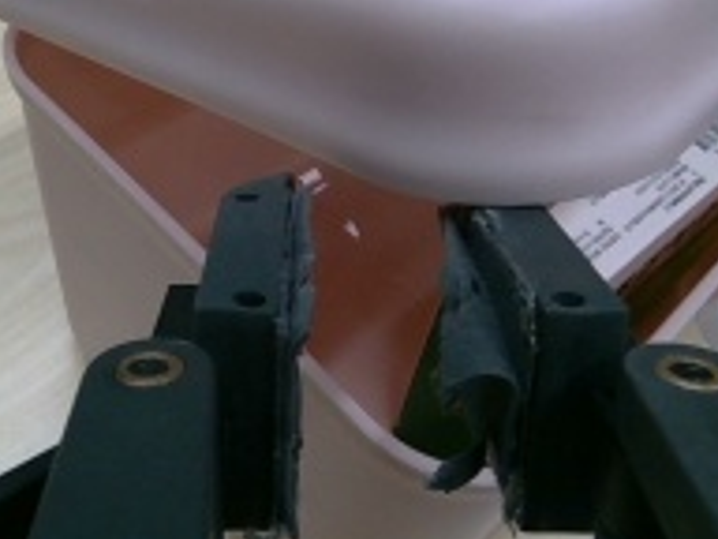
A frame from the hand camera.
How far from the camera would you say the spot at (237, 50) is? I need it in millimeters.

approximately 112 millimeters

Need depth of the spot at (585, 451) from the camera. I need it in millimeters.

approximately 81 millimeters

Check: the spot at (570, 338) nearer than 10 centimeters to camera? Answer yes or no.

yes

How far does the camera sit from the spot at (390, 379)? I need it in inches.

approximately 11.3 inches

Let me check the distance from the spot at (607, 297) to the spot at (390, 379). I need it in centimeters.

approximately 21.2 centimeters

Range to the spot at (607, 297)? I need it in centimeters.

approximately 7.9 centimeters

